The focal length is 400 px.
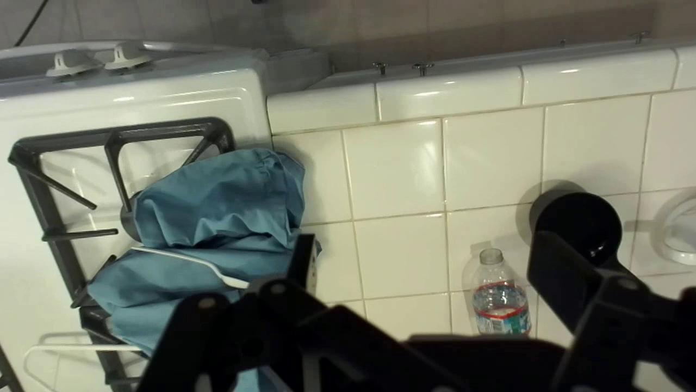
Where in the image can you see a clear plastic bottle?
(501, 304)

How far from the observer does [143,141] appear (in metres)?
0.466

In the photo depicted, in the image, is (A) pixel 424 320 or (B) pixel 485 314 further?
(A) pixel 424 320

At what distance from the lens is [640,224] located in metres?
0.481

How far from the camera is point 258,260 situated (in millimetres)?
447

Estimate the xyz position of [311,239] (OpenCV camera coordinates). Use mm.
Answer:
(-15, 15, 148)

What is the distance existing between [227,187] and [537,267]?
383 millimetres

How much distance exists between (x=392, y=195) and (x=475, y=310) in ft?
0.544

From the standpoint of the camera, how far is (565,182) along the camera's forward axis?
1.527ft

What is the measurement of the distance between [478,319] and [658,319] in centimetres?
37.3

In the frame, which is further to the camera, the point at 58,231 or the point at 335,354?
the point at 58,231

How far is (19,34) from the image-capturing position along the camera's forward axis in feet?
4.596

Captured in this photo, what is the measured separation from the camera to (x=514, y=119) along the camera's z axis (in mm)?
443

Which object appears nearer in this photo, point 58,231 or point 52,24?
point 58,231

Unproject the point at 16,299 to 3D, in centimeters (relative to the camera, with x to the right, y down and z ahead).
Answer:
(-46.4, 14.0, 55.4)

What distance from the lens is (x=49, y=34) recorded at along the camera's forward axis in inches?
54.85

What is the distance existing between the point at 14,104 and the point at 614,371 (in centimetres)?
59.2

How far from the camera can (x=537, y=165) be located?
1.510ft
